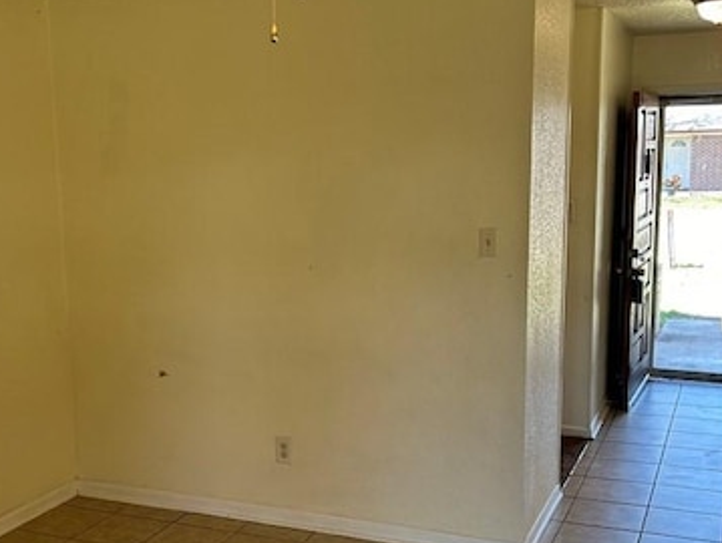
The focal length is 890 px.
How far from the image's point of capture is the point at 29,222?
378 cm

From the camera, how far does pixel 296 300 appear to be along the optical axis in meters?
3.64

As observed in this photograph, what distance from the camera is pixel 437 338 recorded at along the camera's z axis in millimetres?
3461

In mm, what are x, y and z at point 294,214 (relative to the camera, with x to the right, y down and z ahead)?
(-271, -229, 3600)

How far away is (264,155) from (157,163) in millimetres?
504

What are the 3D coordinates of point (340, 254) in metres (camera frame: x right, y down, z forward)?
(-0.08, -0.07, 3.55)

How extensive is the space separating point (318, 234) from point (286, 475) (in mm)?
1049

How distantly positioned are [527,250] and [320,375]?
3.22 feet

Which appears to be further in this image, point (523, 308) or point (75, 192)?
point (75, 192)

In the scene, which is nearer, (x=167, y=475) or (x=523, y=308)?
(x=523, y=308)

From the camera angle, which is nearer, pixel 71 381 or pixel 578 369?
pixel 71 381

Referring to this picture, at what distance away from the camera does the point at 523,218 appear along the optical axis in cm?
329

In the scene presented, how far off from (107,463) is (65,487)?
0.76 ft

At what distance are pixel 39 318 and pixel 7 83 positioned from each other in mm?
1014

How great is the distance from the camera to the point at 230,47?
142 inches

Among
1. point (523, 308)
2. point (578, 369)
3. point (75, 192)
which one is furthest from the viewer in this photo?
point (578, 369)

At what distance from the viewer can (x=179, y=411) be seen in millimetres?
3912

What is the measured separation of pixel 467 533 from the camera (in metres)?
3.51

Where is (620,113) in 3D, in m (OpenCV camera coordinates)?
(1.54, -0.94, 5.51)

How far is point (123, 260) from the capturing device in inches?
154

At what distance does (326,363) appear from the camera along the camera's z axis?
363 centimetres

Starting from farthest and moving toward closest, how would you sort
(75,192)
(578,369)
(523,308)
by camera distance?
(578,369), (75,192), (523,308)

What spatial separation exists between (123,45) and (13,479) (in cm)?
193
